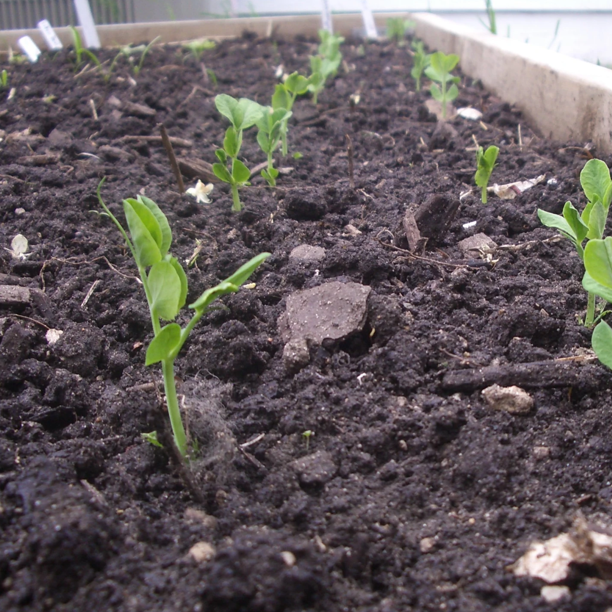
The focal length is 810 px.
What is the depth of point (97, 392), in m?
0.273
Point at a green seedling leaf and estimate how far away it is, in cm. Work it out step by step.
Location: (142, 234)
Endpoints: (132, 200), (151, 265)
Size in pixels = √((151 - 132)² + (265 - 200)²) = 68 px
Physical size ≈ 2.0 cm
Distance from the camera = focal length × physical size / size in pixels = 810 × 2.0 / 68 = 23.8 cm
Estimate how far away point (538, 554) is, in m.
0.206
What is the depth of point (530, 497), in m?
0.229
